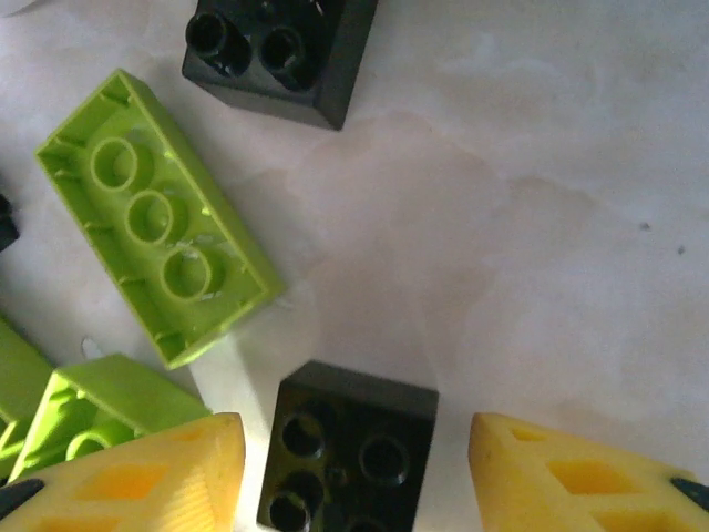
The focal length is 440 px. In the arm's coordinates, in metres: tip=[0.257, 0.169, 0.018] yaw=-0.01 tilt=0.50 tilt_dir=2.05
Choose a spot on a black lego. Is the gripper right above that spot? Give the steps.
Black lego: at (350, 453)
Spot straight below the gripper: (357, 435)
Offset right in the picture ≈ 0.002 m
Offset up in the picture ≈ 0.000 m
Picture right, in the arm's axes = (cos(yaw), sin(yaw)) = (cos(-0.01), sin(-0.01)) = (1.000, -0.010)
Picture up, in the arm's axes = (-sin(yaw), cos(yaw)) = (0.010, 1.000)
Move = offset right × picture right + offset up × picture up = 0.002 × (1.000, -0.010) + 0.000 × (0.010, 1.000) = (0.002, 0.000) m
Goal = tip + move = (0.257, 0.169) + (0.002, 0.000) = (0.259, 0.169) m
Distance to move = √(0.002² + 0.000²) = 0.002 m
Lined up (within 0.02 m)? 0.002 < 0.02, so yes
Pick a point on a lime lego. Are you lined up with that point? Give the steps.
Lime lego: at (156, 221)
Spot straight below the gripper: (357, 435)
Offset right in the picture ≈ -0.048 m
Offset up in the picture ≈ 0.047 m
Picture right, in the arm's axes = (cos(yaw), sin(yaw)) = (cos(-0.01), sin(-0.01)) = (1.000, -0.010)
Picture up, in the arm's axes = (-sin(yaw), cos(yaw)) = (0.010, 1.000)
Move = offset right × picture right + offset up × picture up = -0.048 × (1.000, -0.010) + 0.047 × (0.010, 1.000) = (-0.048, 0.047) m
Goal = tip + move = (0.257, 0.169) + (-0.048, 0.047) = (0.209, 0.216) m
Distance to move = √((-0.048)² + 0.047²) = 0.067 m
Lined up (within 0.02 m)? 0.067 ≥ 0.02, so no
